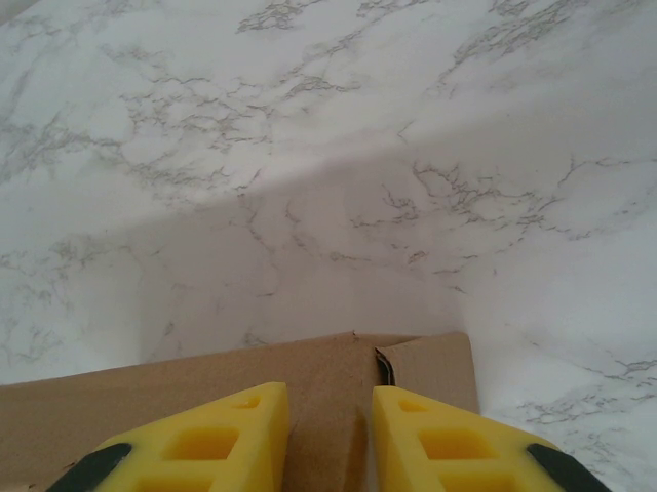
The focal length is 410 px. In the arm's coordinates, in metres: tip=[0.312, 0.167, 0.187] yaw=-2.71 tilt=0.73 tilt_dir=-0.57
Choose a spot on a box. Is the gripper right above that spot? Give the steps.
Box: pixel (85, 409)
Going straight down, the gripper lands at: (455, 351)
Offset right in the picture ≈ -0.108 m
Offset up in the picture ≈ -0.015 m
Picture right, in the arm's axes = (cos(yaw), sin(yaw)) = (cos(-2.71), sin(-2.71)) = (-0.908, -0.418)
Picture up, in the arm's axes = (-sin(yaw), cos(yaw)) = (0.418, -0.908)
Move = offset right × picture right + offset up × picture up = -0.108 × (-0.908, -0.418) + (-0.015) × (0.418, -0.908) = (0.092, 0.059) m
Target = tip + move = (0.312, 0.167) + (0.092, 0.059) = (0.404, 0.226) m
Length of the move = √(0.092² + 0.059²) = 0.109 m
Lined up (within 0.02 m)? 0.109 ≥ 0.02, so no
